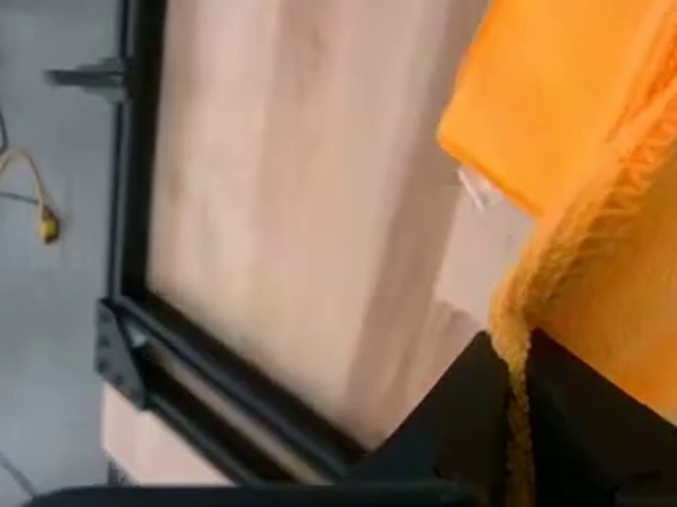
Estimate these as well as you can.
The straight-line distance between the surface at <304, 387> and the surface at <60, 296> is 2343 mm.
Measured point to point, the surface at <83, 164> and the surface at <50, 409> are 1147 mm apart.
Relative to the camera, the surface at <304, 387> sits at a depth of 385 mm.
